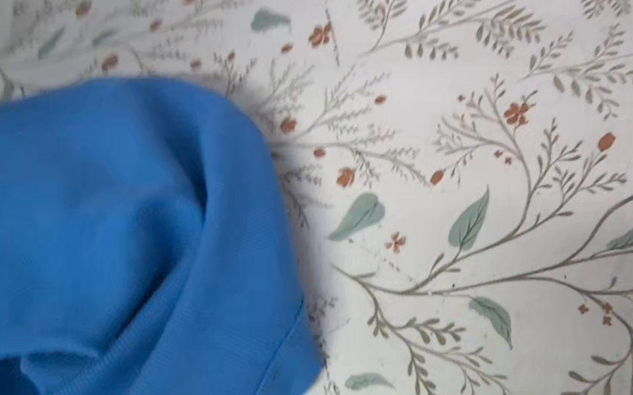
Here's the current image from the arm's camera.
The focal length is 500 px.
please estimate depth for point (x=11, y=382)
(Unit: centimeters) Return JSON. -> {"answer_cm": 26.4}
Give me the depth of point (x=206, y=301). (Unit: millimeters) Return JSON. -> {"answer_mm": 237}
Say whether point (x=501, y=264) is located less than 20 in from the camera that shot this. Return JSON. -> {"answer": true}
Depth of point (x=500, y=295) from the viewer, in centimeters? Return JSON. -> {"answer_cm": 21.0}
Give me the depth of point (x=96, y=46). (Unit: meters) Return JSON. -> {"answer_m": 0.442}
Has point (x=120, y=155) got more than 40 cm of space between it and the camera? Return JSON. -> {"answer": false}
